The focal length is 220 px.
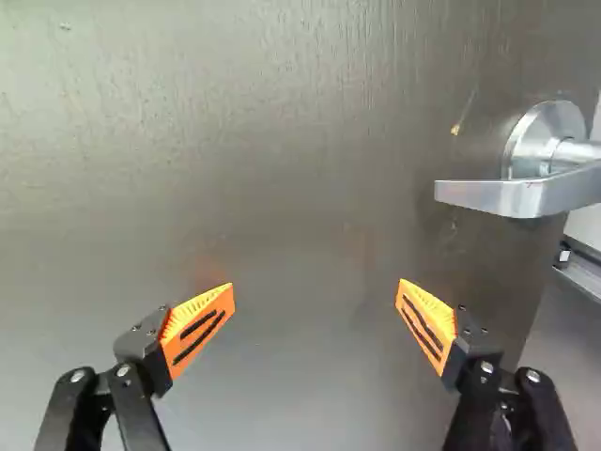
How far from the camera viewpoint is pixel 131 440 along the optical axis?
0.076 m

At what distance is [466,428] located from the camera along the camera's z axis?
0.080 meters

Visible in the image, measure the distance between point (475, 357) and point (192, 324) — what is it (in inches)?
6.07

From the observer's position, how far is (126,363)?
100 mm

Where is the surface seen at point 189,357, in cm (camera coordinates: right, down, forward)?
(-7.0, 7.2, 13.2)

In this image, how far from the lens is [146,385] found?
0.329 feet

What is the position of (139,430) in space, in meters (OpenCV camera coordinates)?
(-0.060, 0.070, 0.078)

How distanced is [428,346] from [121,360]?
16.4cm

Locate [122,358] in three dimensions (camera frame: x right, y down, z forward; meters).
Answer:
(-0.085, 0.056, 0.101)

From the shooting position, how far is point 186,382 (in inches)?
8.27

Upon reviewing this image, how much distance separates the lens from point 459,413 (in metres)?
0.086

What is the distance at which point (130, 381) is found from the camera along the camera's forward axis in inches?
3.75

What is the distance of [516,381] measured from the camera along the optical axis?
10.0 centimetres

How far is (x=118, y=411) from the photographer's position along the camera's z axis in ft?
0.279
